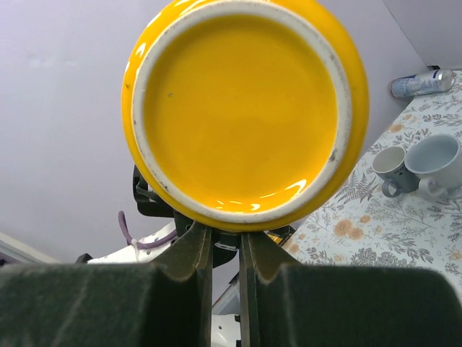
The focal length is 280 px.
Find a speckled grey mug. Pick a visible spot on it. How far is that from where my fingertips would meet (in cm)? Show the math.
Where the fingertips would meet: at (228, 213), depth ≈ 14.9 cm
Speckled grey mug: at (388, 165), depth ≈ 56.6 cm
Forward = object depth − fingertip depth = 56.6 − 14.9 = 41.7 cm
Right of the fingertips ≈ 31.8 cm
Down from the fingertips ≈ -4.1 cm
Distance = √(forward² + right² + down²) = √(41.7² + 31.8² + (-4.1)²) = 52.6 cm
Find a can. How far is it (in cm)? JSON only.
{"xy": [437, 81], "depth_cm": 66.1}
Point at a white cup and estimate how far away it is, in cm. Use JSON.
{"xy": [434, 159], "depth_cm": 50.0}
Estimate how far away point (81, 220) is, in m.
0.693
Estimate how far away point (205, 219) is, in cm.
10.1
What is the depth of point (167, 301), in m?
0.039
